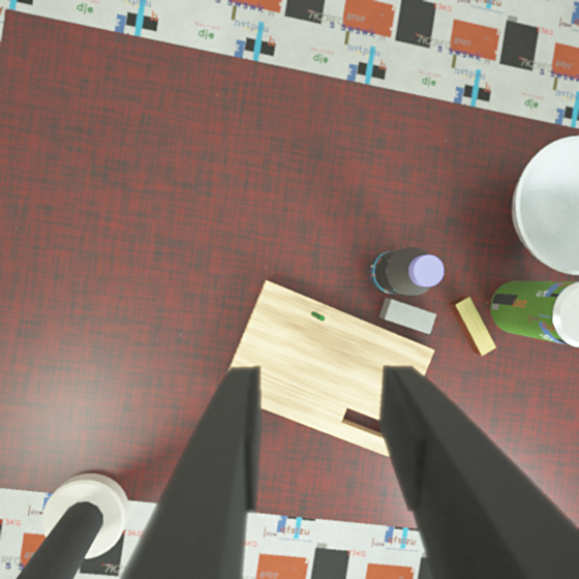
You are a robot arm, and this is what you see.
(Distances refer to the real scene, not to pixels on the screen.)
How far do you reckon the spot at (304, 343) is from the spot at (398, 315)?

117mm

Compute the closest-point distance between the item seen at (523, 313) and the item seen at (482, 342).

20mm

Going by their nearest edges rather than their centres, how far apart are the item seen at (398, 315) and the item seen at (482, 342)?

27mm

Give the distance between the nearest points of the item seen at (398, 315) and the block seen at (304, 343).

12mm

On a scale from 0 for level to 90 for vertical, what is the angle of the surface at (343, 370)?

0 degrees

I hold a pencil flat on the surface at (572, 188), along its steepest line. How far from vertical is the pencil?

37 degrees

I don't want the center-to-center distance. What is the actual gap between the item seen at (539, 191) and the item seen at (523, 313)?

11mm

